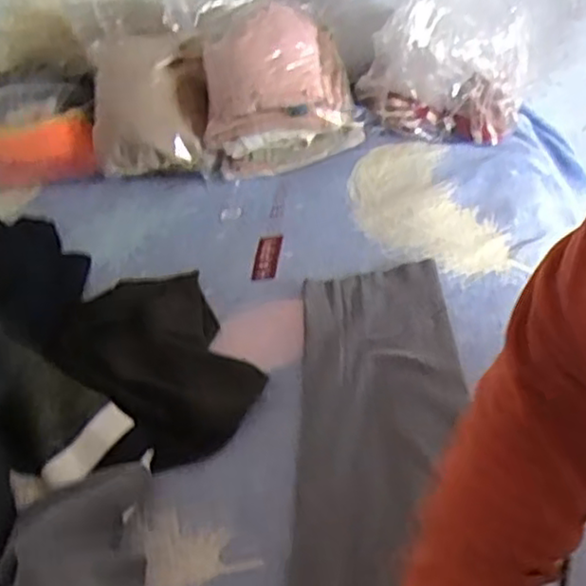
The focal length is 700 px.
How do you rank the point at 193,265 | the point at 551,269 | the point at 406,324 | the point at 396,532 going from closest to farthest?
the point at 551,269
the point at 396,532
the point at 406,324
the point at 193,265

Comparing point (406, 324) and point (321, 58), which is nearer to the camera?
point (406, 324)

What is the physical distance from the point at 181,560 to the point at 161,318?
25.2cm

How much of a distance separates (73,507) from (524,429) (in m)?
0.358

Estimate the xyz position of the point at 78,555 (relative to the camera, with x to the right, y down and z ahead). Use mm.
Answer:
(-158, 193, 535)

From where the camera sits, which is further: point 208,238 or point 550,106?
point 550,106

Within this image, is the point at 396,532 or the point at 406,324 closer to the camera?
the point at 396,532

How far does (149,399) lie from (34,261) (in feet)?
0.989

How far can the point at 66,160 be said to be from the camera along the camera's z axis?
1.001m

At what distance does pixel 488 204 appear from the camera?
831 millimetres

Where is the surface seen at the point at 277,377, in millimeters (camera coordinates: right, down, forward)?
(-15, 82, 692)

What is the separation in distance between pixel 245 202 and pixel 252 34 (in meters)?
0.208

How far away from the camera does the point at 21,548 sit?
0.510m

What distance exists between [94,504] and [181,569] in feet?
0.295

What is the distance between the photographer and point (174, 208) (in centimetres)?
92.3

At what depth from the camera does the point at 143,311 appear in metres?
0.753

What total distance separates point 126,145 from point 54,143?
12.2 cm

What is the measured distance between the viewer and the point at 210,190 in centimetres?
92.7

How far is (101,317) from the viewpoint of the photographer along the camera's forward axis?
2.475 ft

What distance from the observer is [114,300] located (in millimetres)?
787

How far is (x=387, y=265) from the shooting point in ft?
2.508

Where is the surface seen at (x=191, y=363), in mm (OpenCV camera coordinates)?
(-100, 69, 704)

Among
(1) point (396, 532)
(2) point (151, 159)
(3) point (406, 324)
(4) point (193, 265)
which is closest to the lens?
(1) point (396, 532)
